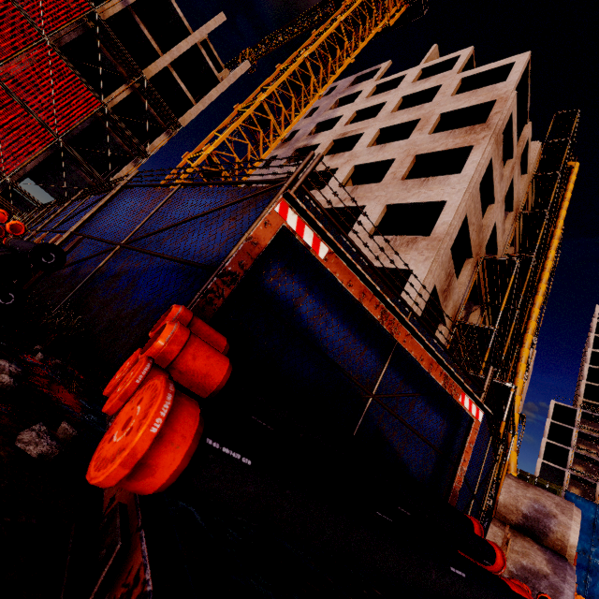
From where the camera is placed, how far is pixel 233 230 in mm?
2830

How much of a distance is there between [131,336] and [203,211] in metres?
1.45

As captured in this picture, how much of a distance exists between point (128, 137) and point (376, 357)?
27.4 meters

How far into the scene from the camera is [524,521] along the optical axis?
6.08 metres

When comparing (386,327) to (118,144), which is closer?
(386,327)

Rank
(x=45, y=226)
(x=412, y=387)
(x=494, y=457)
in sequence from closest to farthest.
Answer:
(x=412, y=387) < (x=494, y=457) < (x=45, y=226)

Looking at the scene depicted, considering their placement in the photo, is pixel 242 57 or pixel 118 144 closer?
pixel 118 144

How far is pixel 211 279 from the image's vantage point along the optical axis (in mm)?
2344

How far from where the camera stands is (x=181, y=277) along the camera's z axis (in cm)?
272

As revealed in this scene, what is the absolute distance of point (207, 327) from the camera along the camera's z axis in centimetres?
179

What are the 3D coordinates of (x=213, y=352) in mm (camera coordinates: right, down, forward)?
(-446, 276, 1562)

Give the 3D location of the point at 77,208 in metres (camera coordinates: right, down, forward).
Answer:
(-4.77, -1.96, 6.43)

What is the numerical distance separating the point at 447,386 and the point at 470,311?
16.9 metres

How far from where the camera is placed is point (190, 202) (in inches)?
144

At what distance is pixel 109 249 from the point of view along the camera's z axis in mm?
3635

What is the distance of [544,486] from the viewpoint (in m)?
15.8

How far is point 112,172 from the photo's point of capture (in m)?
27.0

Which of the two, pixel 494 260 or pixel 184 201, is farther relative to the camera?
pixel 494 260

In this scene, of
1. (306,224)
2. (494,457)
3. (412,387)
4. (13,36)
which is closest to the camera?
(306,224)

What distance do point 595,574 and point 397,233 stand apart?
212ft

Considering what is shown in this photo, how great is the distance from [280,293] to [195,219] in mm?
1431

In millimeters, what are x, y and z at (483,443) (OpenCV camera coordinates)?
(3308, 2584, 5387)

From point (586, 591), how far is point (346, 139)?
70.0m
